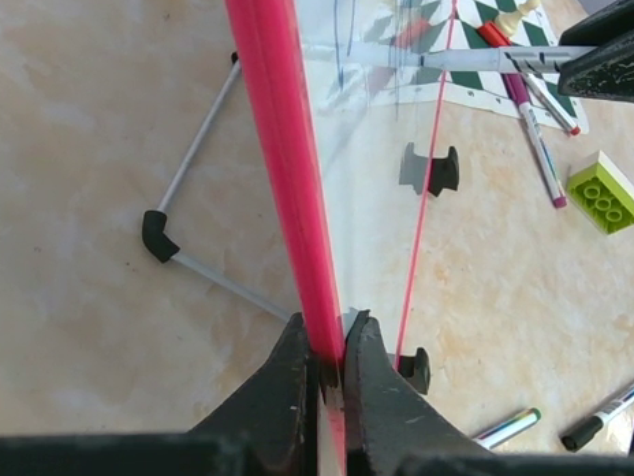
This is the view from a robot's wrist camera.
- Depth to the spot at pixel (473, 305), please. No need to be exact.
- The spot at pixel (473, 305) has a depth from the camera of 40 centimeters.
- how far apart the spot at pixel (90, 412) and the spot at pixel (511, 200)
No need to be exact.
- The Euclidean distance from the spot at pixel (90, 412) to the spot at pixel (511, 200) measures 36 centimeters.
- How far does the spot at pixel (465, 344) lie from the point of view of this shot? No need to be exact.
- From the viewpoint of this photo, the spot at pixel (465, 344) is 38 centimeters away.
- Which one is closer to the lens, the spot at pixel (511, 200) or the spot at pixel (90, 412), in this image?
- Weighing the spot at pixel (511, 200) against the spot at pixel (90, 412) for camera distance, the nearer is the spot at pixel (90, 412).
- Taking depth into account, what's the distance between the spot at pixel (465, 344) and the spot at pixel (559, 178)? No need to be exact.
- The 3D distance between the spot at pixel (465, 344) and the spot at pixel (559, 178) comes to 23 centimeters.
